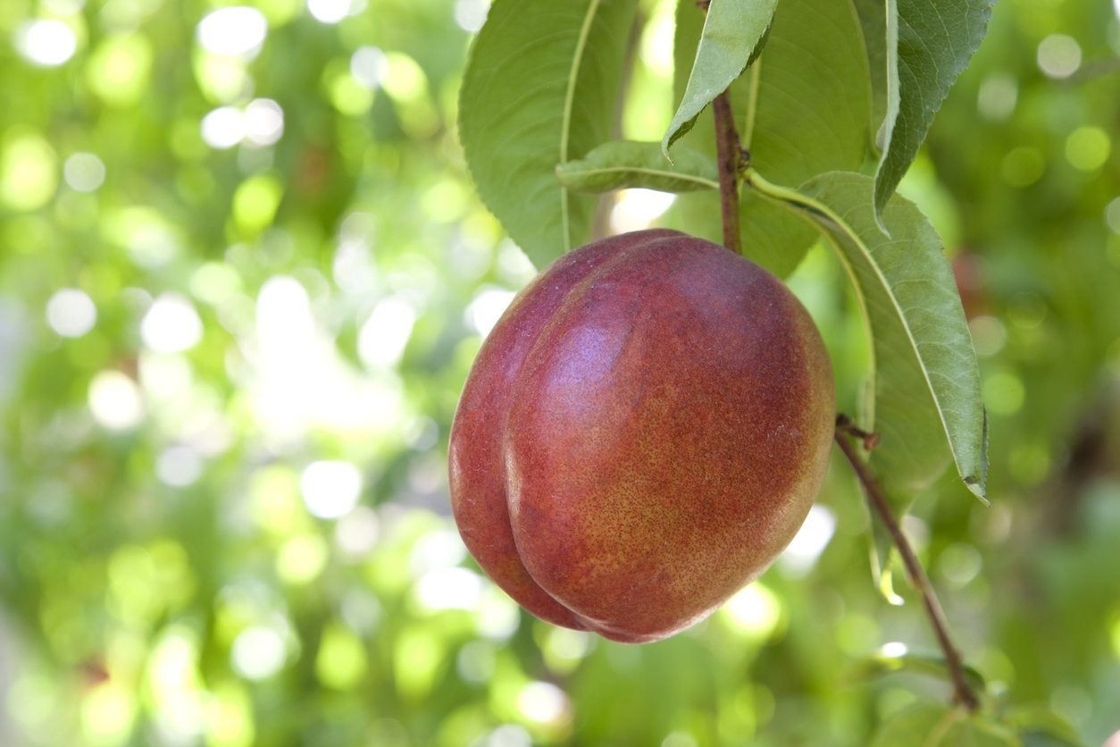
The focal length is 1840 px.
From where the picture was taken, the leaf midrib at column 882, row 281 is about 0.315 m away.
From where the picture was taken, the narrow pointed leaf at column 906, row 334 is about 0.317 m away.
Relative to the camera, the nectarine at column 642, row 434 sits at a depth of 0.291 m.
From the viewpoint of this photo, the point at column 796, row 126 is 0.363 m away.
